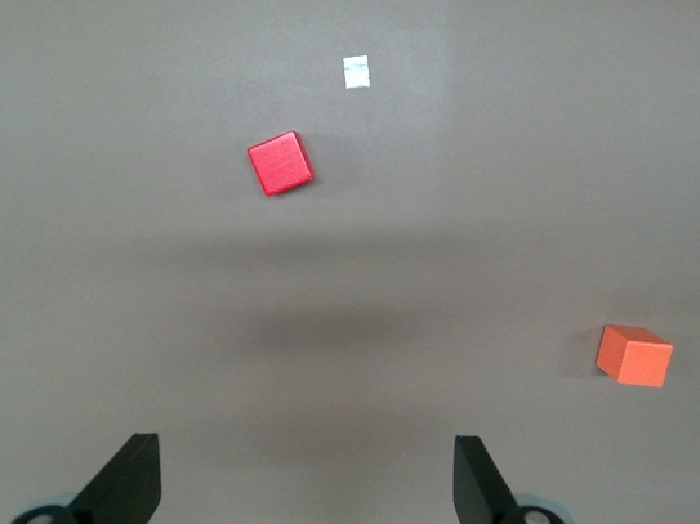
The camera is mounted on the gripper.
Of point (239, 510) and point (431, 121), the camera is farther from point (239, 510).
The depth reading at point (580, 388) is 58.6cm.
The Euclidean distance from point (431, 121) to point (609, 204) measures 21.3cm.
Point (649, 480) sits 61.8cm from the camera.
